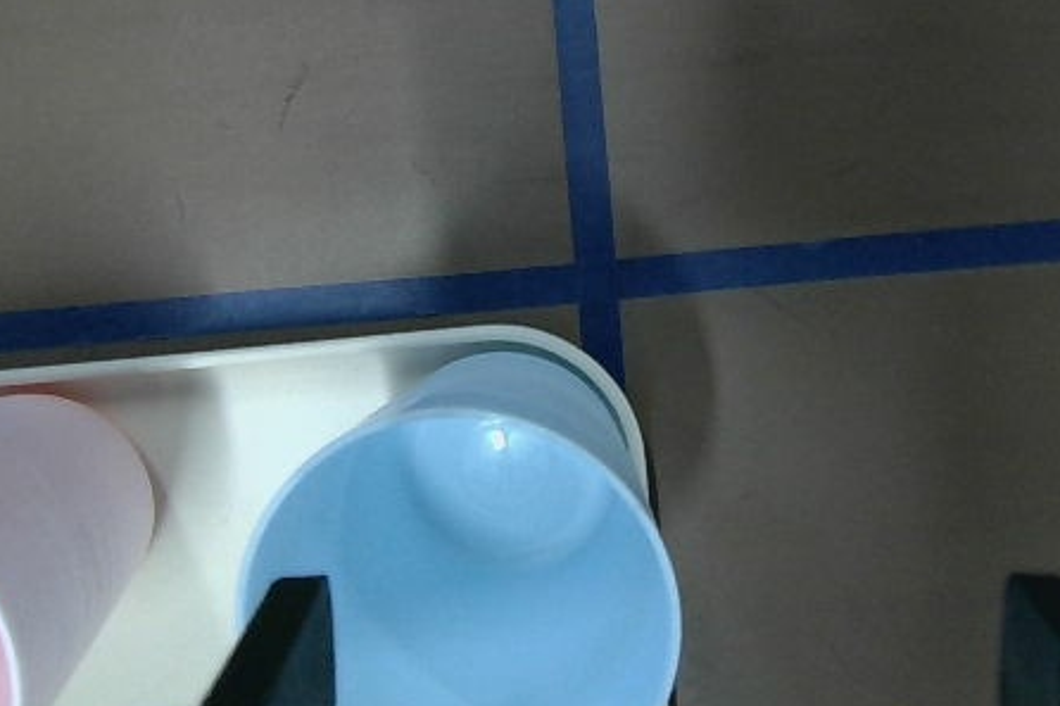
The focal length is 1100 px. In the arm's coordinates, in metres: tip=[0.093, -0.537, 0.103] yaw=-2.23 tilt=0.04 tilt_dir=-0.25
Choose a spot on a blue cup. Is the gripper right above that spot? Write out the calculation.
Blue cup: pixel (478, 526)
Where the gripper would land: (655, 406)
Offset right in the picture ≈ -0.044 m
Offset up in the picture ≈ -0.029 m
Picture right, in the arm's axes = (cos(yaw), sin(yaw)) = (cos(-2.23), sin(-2.23)) = (-0.612, -0.790)
Picture up, in the arm's axes = (-sin(yaw), cos(yaw)) = (0.790, -0.612)
Move = offset right · picture right + offset up · picture up = -0.044 · (-0.612, -0.790) + (-0.029) · (0.790, -0.612) = (0.004, 0.053) m
Target = tip + move = (0.093, -0.537) + (0.004, 0.053) = (0.097, -0.484) m
Distance to move = √(0.004² + 0.053²) = 0.053 m
Lined up (within 0.02 m)? 0.053 ≥ 0.02, so no
